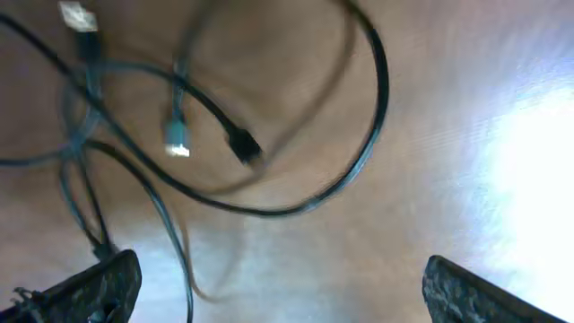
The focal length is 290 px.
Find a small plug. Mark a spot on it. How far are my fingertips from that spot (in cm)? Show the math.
Where the fingertips would meet: at (283, 267), depth ≈ 9.5 cm
Small plug: at (176, 126), depth ≈ 23.7 cm
Ahead = object depth − fingertip depth = 23.7 − 9.5 = 14.2 cm
Right of the fingertips ≈ -8.8 cm
Down from the fingertips ≈ -6.2 cm
Straight-line distance = √(ahead² + right² + down²) = √(14.2² + (-8.8)² + (-6.2)²) = 17.8 cm
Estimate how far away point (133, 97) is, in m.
0.237
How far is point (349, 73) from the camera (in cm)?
18.3
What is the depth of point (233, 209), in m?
0.254
